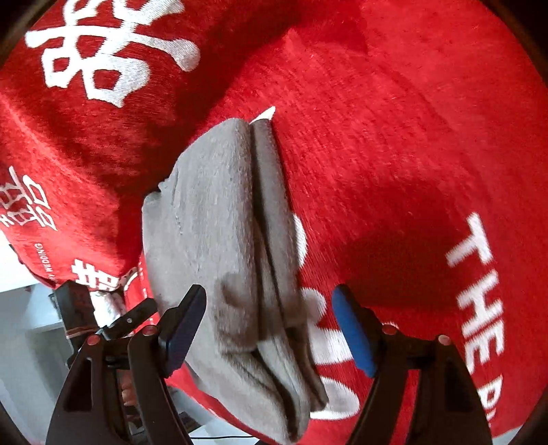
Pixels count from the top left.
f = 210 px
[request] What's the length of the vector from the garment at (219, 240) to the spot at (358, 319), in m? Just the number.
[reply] 0.105
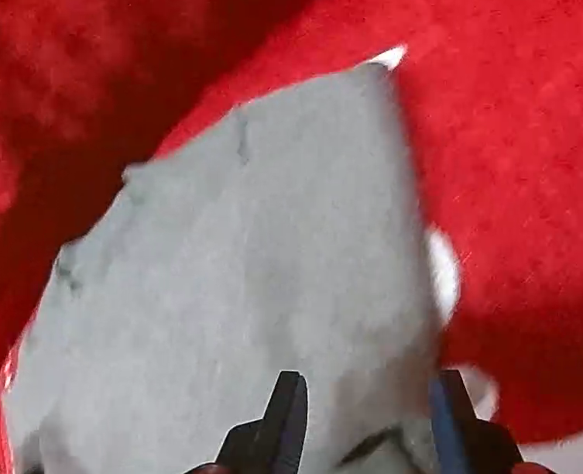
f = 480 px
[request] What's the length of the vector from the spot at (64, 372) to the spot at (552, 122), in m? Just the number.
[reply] 0.337
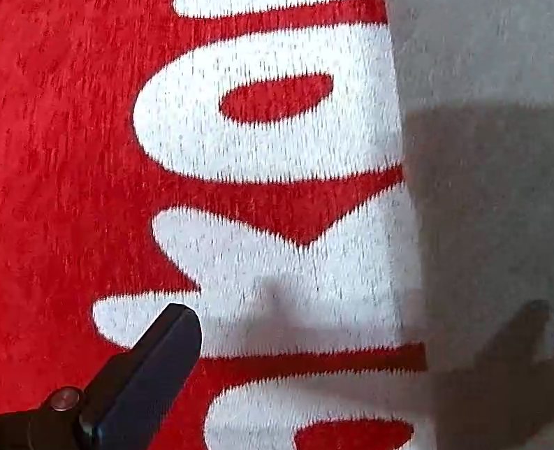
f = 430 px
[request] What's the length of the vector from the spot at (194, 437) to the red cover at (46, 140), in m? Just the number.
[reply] 0.156
